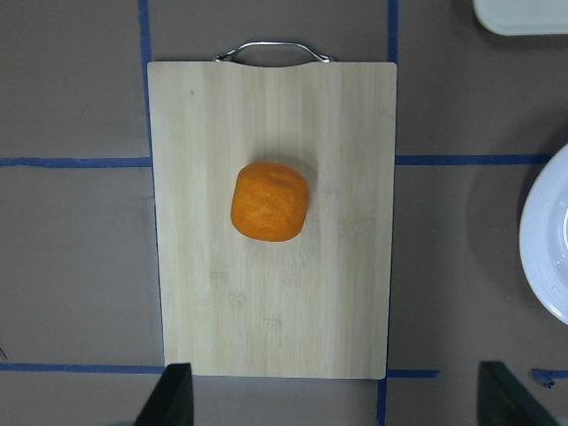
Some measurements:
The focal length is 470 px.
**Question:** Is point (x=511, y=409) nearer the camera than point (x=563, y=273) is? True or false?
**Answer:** true

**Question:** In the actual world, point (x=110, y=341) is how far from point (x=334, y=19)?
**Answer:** 40.3cm

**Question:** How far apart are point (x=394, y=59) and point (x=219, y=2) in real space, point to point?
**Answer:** 17.1cm

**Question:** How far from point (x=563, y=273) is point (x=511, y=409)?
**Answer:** 38.6cm

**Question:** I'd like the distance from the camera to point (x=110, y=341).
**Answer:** 50.9cm

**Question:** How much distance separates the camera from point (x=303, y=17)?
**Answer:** 42.8cm

